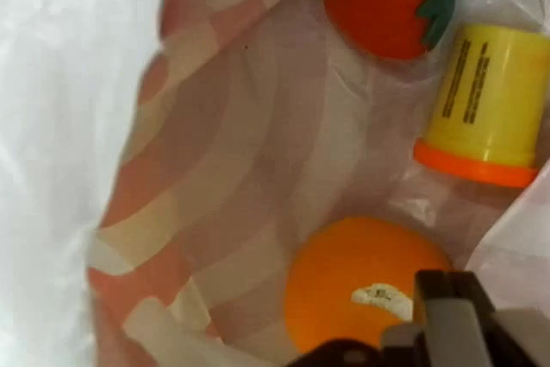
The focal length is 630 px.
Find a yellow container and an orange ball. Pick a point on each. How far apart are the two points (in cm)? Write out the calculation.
Yellow container: at (478, 145), depth ≈ 24.4 cm
Orange ball: at (359, 262), depth ≈ 26.6 cm
Gap in the image plane ≈ 6.5 cm
Depth gap = 26.6 - 24.4 = 2.2 cm
Straight-line distance = √(gap in the image plane² + depth gap²) = √(6.5² + 2.2²) = 6.9 cm
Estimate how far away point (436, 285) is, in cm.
15.6
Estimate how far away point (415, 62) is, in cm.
26.9
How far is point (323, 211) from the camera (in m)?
0.298
